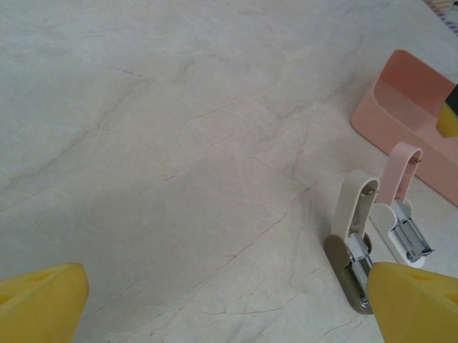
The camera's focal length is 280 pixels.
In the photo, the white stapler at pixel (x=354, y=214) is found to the right of the gripper.
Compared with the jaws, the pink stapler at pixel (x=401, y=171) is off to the right.
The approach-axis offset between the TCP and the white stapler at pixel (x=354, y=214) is eleven centimetres.
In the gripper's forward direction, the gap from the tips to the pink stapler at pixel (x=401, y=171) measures fourteen centimetres.
